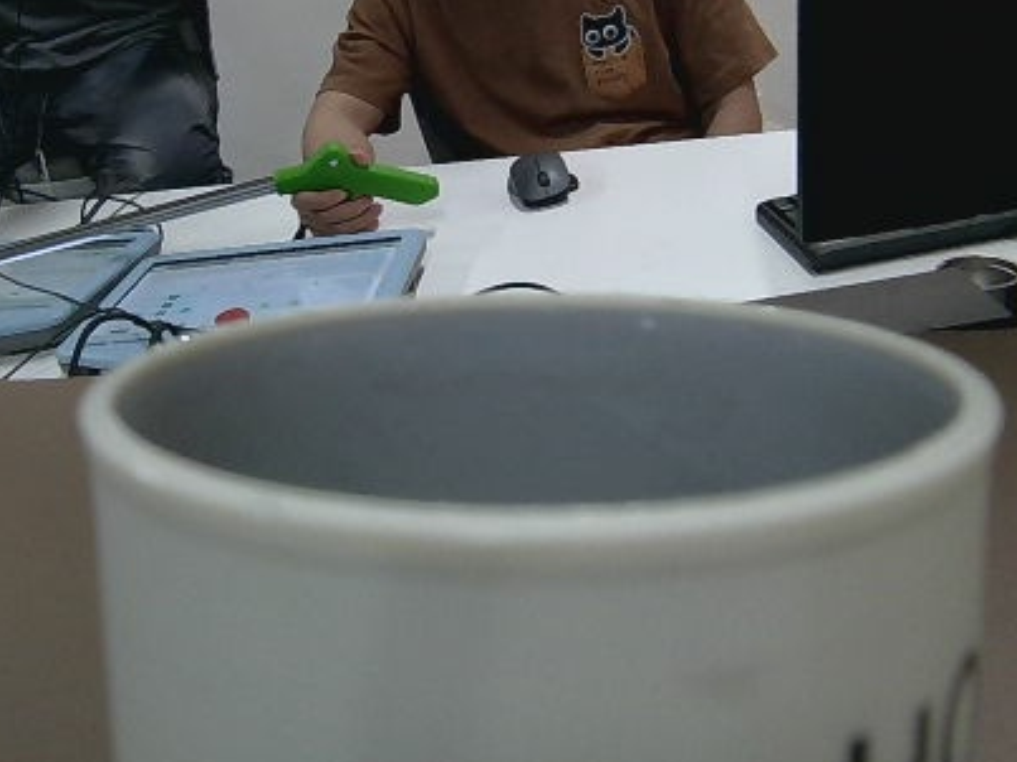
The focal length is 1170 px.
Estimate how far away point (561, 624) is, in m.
0.080
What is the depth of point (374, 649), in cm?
8.2
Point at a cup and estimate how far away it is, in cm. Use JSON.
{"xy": [495, 568], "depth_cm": 7.9}
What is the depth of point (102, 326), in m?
1.042
